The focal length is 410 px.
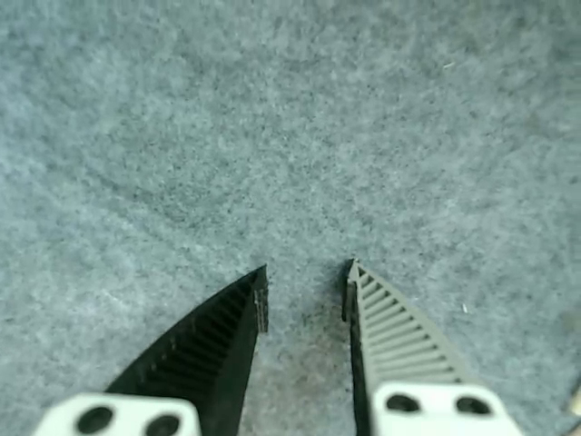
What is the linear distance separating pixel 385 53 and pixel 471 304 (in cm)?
7.9

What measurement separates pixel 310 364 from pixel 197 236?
0.05 m

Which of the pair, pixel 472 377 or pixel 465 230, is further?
pixel 465 230

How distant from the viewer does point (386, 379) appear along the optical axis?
80 millimetres

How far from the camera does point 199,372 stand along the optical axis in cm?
8.3

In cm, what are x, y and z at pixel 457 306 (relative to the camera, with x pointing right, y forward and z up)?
(5.2, 12.7, -2.7)

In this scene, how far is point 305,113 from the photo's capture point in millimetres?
117

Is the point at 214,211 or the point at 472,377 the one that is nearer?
the point at 472,377

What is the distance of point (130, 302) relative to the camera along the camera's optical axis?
12.3 centimetres

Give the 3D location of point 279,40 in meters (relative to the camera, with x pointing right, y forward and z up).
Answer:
(-0.003, 0.114, 0.049)

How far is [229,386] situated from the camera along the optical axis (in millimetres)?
88

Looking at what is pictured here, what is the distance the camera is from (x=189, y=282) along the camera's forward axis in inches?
4.84

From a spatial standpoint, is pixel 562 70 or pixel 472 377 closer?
pixel 472 377

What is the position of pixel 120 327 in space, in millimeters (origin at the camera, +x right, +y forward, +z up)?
(-51, 124, -33)

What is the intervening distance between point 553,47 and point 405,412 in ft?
0.36

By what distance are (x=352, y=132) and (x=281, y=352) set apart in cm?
7.0

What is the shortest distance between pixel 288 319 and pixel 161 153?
0.06 meters

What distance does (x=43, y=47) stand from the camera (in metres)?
0.11

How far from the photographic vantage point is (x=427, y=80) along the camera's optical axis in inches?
4.61

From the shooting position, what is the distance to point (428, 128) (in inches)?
4.68

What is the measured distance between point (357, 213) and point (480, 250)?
0.130 ft
